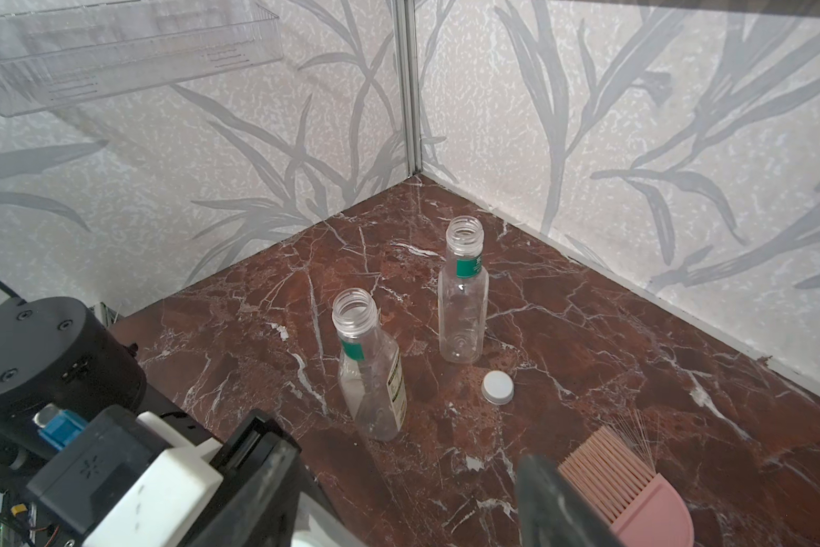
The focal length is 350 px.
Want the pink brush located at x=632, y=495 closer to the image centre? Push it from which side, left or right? right
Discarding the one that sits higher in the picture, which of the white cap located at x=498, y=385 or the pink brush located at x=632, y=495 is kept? the pink brush
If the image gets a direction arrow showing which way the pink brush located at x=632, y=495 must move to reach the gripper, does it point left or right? left
